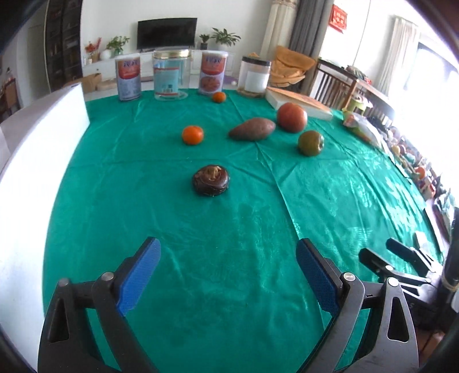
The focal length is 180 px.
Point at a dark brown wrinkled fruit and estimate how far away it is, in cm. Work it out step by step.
Position in the image: (211, 180)
Edge pixels: (192, 180), (229, 180)
Size in pixels = 229 - 192 = 37 px
Actual size ~ 4.2 cm
Distance from the camera = focal length * actual size / size in pixels = 180 * 4.2 / 37 = 20.4 cm
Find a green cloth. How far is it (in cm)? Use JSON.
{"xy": [229, 229], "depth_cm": 18.3}
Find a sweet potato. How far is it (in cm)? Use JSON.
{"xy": [252, 129], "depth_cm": 27.2}
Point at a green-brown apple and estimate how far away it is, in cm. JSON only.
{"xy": [310, 143], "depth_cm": 27.2}
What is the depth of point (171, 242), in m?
0.16
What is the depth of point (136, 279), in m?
0.07
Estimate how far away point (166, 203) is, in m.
0.19
